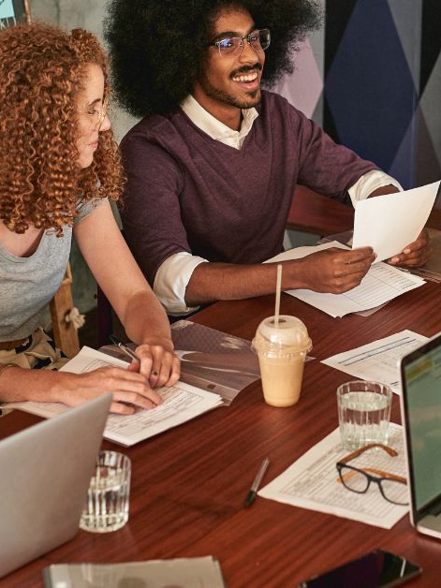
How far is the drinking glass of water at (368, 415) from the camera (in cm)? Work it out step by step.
Edges: (358, 380), (358, 449)
Physical span ~ 10.6 cm
Span in the image = 449 - 380 = 69 px
Focal length ~ 1110 px
Distance = focal length * physical span / span in the image = 1110 * 10.6 / 69 = 170.5 cm
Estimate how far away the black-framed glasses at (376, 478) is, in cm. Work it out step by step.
Edges: (337, 479), (407, 479)
Physical span ~ 10.1 cm
Span in the image = 407 - 337 = 70 px
Distance = focal length * physical span / span in the image = 1110 * 10.1 / 70 = 160.2 cm
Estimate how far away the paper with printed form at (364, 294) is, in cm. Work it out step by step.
Edges: (265, 263), (425, 283)
Physical span ~ 33.9 cm
Span in the image = sqrt((425 - 265)**2 + (283 - 263)**2) = 161 px
Distance = focal length * physical span / span in the image = 1110 * 33.9 / 161 = 233.7 cm
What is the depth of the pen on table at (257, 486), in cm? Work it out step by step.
Edges: (267, 458), (246, 507)
Physical span ~ 7.5 cm
Span in the image = sqrt((267 - 246)**2 + (507 - 458)**2) = 53 px
Distance = focal length * physical span / span in the image = 1110 * 7.5 / 53 = 157.1 cm
